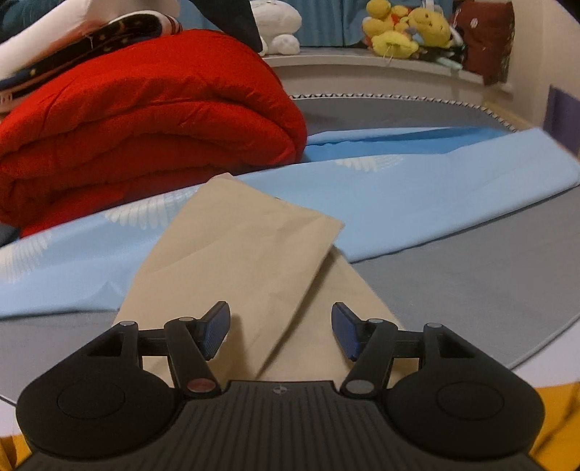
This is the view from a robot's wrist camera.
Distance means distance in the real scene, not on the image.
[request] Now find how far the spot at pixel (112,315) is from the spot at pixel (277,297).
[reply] 0.206 metres
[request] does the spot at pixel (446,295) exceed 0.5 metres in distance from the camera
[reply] nope
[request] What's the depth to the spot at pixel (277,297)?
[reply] 0.176 metres
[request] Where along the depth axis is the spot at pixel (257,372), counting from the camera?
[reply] 0.150 metres
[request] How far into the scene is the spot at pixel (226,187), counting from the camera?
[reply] 0.243 metres
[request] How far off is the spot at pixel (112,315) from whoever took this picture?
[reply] 0.250 metres
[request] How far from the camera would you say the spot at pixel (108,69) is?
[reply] 0.226 metres
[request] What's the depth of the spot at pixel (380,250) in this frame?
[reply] 0.279 metres
